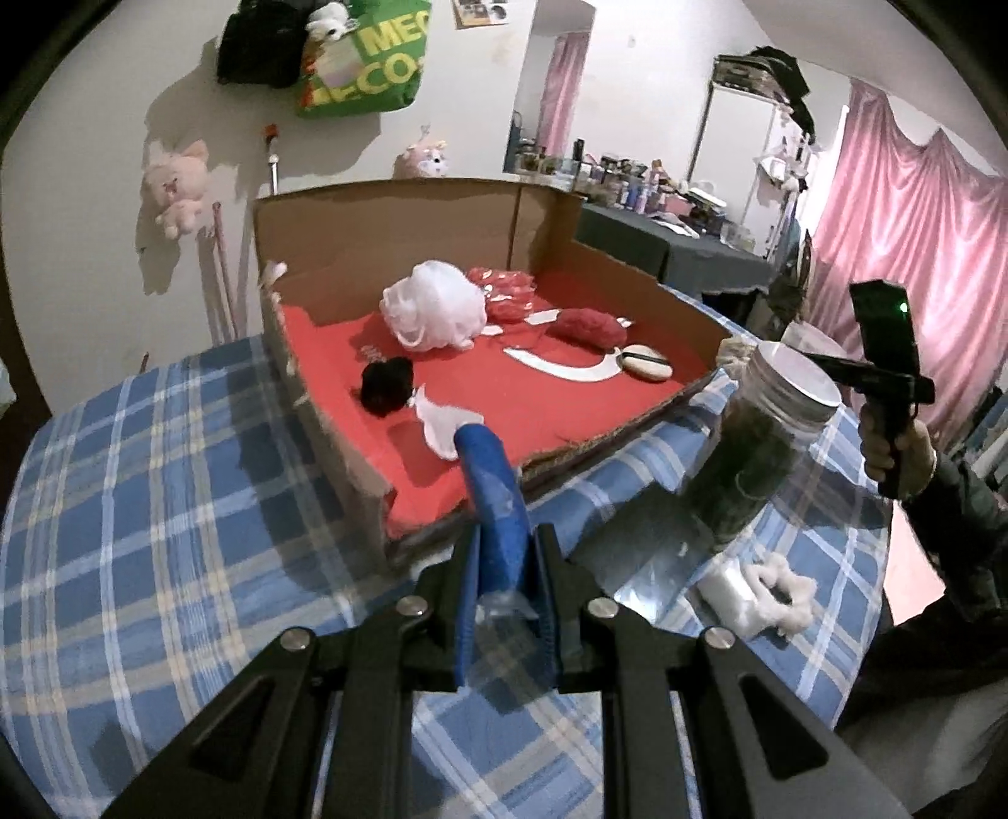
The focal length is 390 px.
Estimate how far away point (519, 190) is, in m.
0.371
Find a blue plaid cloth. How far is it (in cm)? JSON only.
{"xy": [190, 465], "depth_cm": 19.7}
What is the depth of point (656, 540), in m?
0.141
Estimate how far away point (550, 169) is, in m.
1.218
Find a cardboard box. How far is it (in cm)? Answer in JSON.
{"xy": [344, 242], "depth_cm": 29.5}
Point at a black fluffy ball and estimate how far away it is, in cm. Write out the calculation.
Pixel: (386, 382)
Edges: (386, 361), (386, 414)
Apparent size = 414 - 361 = 53 px
Actual size ≈ 3.6 cm
Distance from the camera = focal length * actual size / apparent size = 390 * 3.6 / 53 = 26.5 cm
